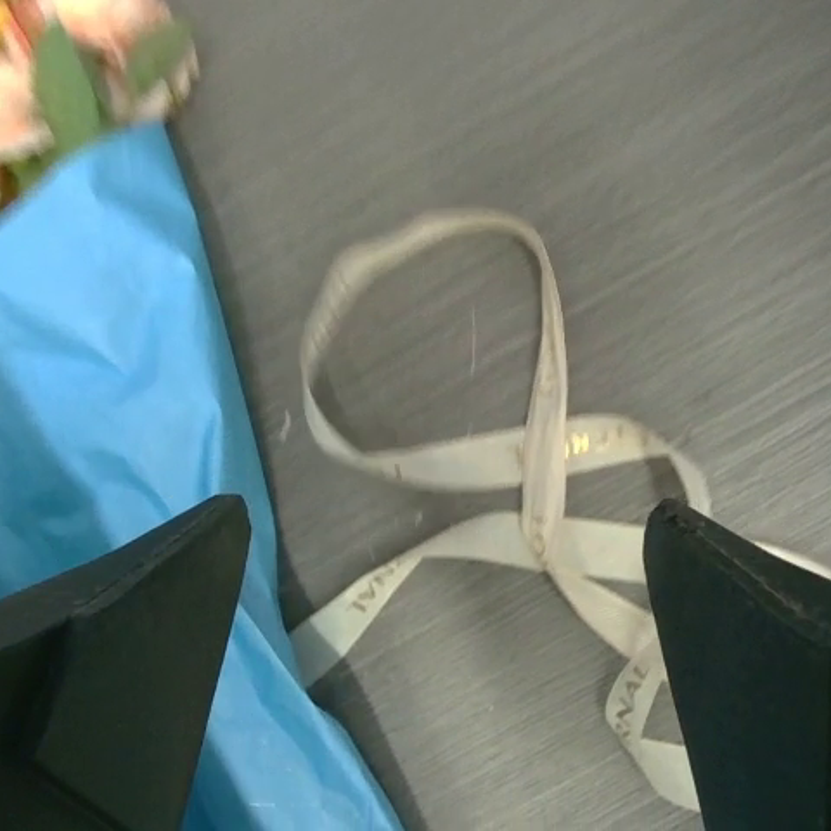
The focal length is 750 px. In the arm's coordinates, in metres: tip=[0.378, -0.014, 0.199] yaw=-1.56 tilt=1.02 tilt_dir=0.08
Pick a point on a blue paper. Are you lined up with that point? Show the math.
Blue paper: pixel (33, 423)
Where the gripper would land if lowered vertically: (493, 525)
Gap right in the picture ~ -0.178 m
Gap up in the picture ~ 0.040 m
Picture right, in the arm's axes = (cos(yaw), sin(yaw)) = (cos(-1.56), sin(-1.56)) = (0.011, -1.000)
Picture up, in the arm's axes = (-sin(yaw), cos(yaw)) = (1.000, 0.011)
Move = gap right * picture right + gap up * picture up = -0.178 * (0.011, -1.000) + 0.040 * (1.000, 0.011) = (0.038, 0.178) m
Goal = tip + move = (0.378, -0.014) + (0.038, 0.178) = (0.416, 0.164) m
Distance to move = sqrt(0.038**2 + 0.178**2) = 0.182 m
Lined up (within 0.02 m)? 0.182 >= 0.02, so no
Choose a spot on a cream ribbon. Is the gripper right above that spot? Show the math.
Cream ribbon: pixel (584, 549)
Where the gripper would land if lowered vertically: (493, 525)
Gap right in the picture ~ 0.039 m
Gap up in the picture ~ -0.009 m
Picture right, in the arm's axes = (cos(yaw), sin(yaw)) = (cos(-1.56), sin(-1.56)) = (0.011, -1.000)
Picture up, in the arm's axes = (-sin(yaw), cos(yaw)) = (1.000, 0.011)
Move = gap right * picture right + gap up * picture up = 0.039 * (0.011, -1.000) + (-0.009) * (1.000, 0.011) = (-0.009, -0.039) m
Goal = tip + move = (0.378, -0.014) + (-0.009, -0.039) = (0.369, -0.053) m
Distance to move = sqrt((-0.009)**2 + (-0.039)**2) = 0.040 m
Lined up (within 0.02 m)? 0.040 >= 0.02, so no
